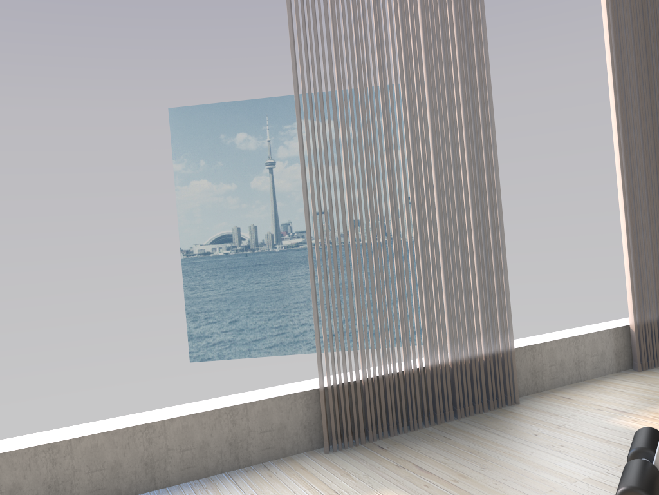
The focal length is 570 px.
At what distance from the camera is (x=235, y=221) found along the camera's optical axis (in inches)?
1285

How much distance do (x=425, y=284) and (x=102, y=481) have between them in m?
1.58

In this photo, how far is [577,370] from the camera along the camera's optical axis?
127 inches

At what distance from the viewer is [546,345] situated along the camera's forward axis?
3118 mm

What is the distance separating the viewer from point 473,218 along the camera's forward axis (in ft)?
9.32

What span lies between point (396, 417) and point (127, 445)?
1.20 metres

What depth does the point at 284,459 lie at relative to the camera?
241 cm

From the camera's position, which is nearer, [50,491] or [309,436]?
[50,491]

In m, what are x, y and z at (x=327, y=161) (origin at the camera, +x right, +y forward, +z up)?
(-0.01, 2.49, 0.37)

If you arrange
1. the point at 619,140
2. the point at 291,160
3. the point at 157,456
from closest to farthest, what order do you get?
the point at 157,456 → the point at 619,140 → the point at 291,160

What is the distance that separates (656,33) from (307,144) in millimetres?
2527

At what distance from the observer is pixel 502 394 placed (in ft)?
9.41

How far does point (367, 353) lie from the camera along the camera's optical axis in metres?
2.54

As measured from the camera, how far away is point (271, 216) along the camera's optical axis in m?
32.5

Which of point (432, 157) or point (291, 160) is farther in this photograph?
point (291, 160)

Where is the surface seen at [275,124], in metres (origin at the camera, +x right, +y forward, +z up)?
(-3.06, 32.49, 6.98)

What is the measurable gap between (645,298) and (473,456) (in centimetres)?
179

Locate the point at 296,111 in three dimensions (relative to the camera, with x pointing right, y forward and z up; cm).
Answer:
(-14, 244, 58)

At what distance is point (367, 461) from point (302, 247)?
30.2 meters

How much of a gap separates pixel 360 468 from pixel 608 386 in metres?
1.63

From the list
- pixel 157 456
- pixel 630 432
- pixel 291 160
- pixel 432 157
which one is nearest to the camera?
pixel 157 456

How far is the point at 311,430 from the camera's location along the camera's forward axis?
2.49 metres

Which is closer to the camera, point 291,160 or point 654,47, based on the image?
point 654,47
